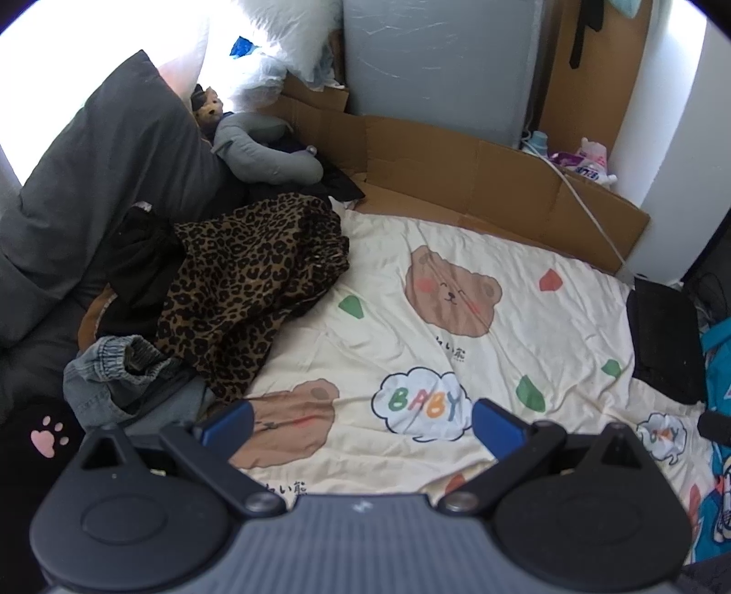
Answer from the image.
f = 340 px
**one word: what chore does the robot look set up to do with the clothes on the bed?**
Folding

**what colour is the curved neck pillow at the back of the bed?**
The neck pillow is grey.

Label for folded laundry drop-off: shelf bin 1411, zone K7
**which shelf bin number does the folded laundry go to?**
Bin 1411

**Let me know the depth of the bedsheet at (457, 365). No need to be exact.**
411 millimetres

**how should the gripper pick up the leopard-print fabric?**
Pinch an edge and lift slowly.

